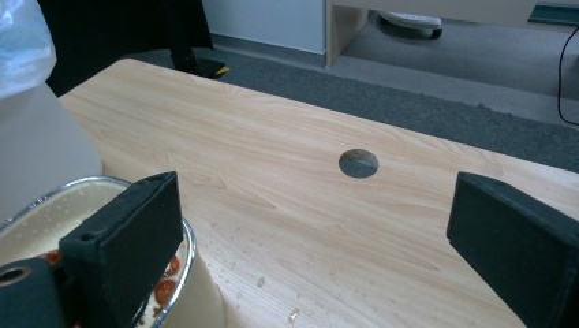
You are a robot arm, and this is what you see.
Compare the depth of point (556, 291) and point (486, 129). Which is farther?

point (486, 129)

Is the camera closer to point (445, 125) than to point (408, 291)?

no

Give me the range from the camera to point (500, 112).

1.26 metres

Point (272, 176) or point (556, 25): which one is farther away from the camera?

point (556, 25)

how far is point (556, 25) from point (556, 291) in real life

1.43 metres

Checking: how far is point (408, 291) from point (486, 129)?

1.20 metres

